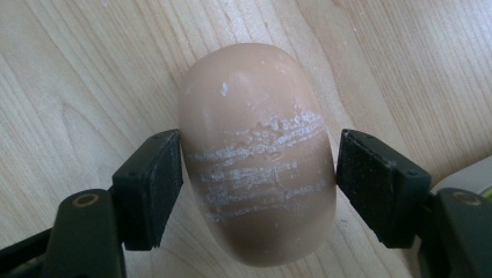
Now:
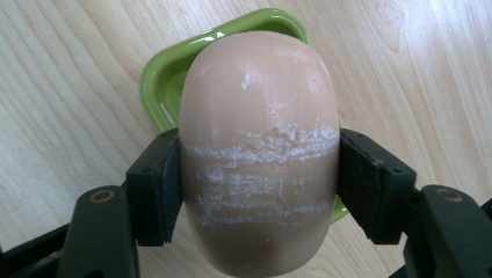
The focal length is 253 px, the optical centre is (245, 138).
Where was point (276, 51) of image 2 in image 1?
moved
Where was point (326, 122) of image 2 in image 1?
moved
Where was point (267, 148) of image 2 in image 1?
moved
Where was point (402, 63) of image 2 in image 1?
out of view
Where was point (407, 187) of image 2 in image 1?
on the gripper
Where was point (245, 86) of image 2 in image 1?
moved
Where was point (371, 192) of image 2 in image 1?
on the gripper
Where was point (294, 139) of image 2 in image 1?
moved
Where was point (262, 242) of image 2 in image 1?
moved
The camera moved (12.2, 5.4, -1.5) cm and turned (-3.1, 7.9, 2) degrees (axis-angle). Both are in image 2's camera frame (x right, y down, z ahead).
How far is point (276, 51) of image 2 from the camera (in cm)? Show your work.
Match in image 1: it moved, so can't triangulate
Depth: about 7.8 cm
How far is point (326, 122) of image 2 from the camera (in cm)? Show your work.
Match in image 1: it moved, so can't triangulate
Depth: about 8.1 cm
